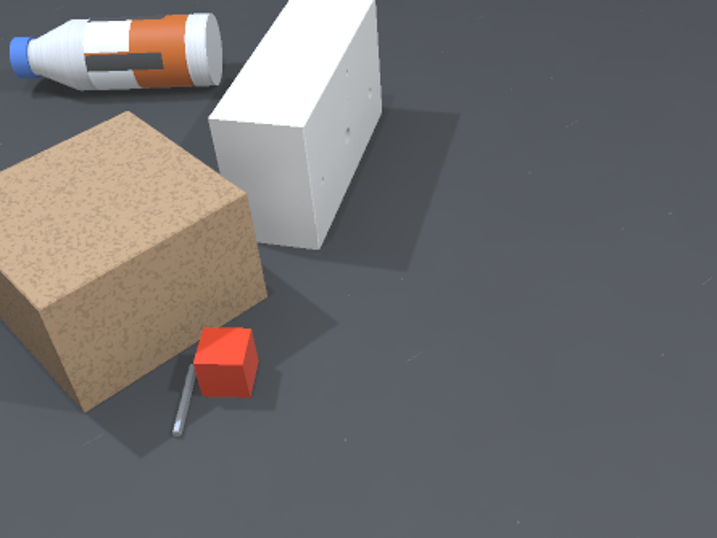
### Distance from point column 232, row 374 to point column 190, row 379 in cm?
About 3 cm.

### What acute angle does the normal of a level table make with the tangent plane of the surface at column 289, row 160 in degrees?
About 0°.

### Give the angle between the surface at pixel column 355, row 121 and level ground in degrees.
About 89°.

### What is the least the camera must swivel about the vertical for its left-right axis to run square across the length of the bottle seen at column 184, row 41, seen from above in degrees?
About 83°.

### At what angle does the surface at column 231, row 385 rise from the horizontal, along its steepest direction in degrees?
About 90°.

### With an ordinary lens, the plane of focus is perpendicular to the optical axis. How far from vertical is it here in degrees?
About 42°.

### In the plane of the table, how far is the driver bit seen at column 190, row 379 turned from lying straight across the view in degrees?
About 87°.

